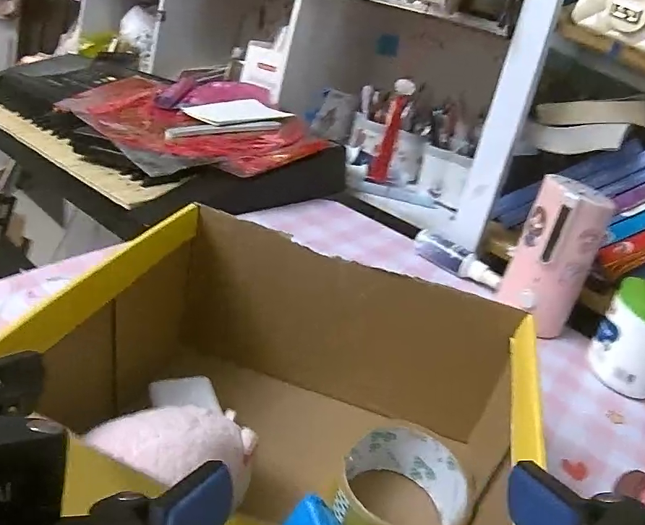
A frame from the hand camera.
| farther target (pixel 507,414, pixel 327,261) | pixel 327,261 |
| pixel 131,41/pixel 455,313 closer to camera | pixel 455,313 |
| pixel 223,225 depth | 14.4 inches |
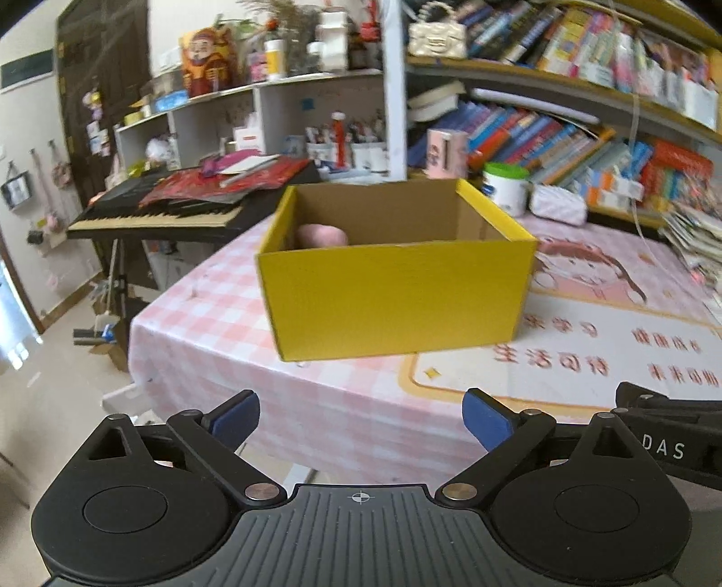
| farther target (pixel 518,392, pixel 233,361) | pixel 233,361 |
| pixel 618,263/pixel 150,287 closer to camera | pixel 618,263 |
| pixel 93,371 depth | 52.3 inches |
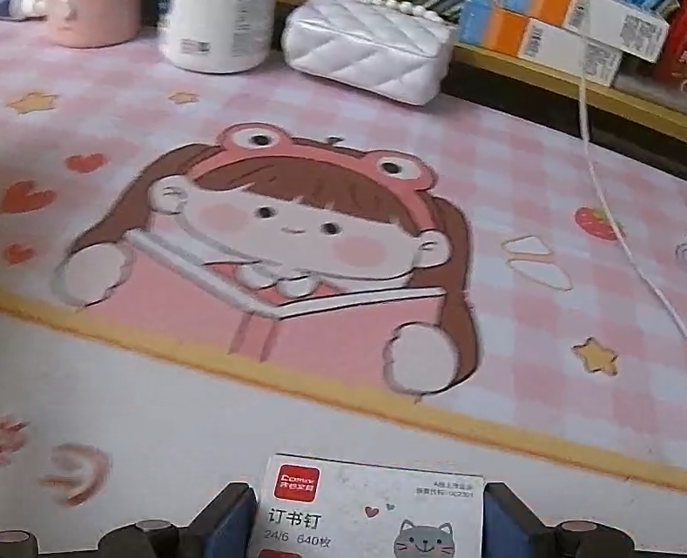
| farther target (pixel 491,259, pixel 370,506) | pixel 491,259 |
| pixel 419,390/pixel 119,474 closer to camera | pixel 119,474 |
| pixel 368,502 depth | 5.4 inches |
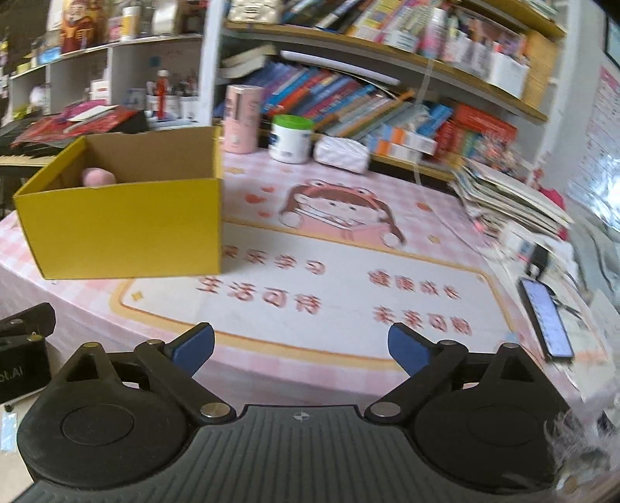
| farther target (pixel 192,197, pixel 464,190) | pixel 464,190 |
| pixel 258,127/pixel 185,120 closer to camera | pixel 258,127 |
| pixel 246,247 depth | 14.8 inches |
